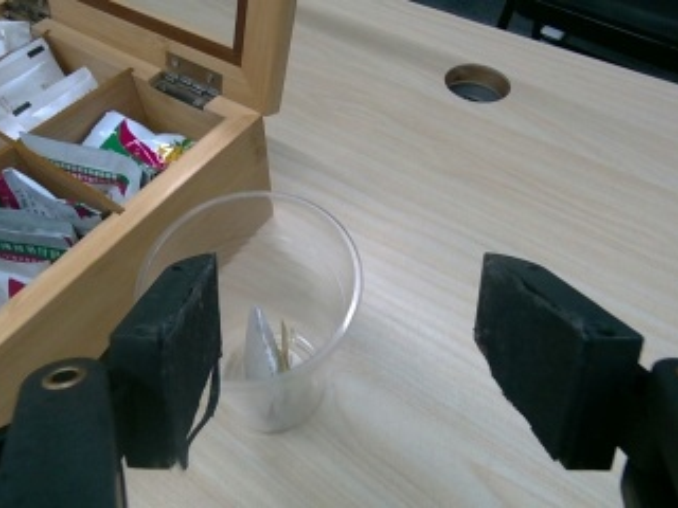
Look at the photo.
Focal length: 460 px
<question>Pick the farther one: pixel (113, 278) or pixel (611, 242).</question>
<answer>pixel (611, 242)</answer>
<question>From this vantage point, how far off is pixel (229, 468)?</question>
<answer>19.6 centimeters</answer>
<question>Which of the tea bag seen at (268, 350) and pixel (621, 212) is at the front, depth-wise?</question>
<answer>the tea bag seen at (268, 350)</answer>
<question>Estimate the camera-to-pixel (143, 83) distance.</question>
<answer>23.4 centimeters</answer>
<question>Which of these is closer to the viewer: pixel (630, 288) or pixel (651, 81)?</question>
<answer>pixel (630, 288)</answer>
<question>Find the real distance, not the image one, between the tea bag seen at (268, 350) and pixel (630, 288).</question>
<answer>20.6 centimeters</answer>
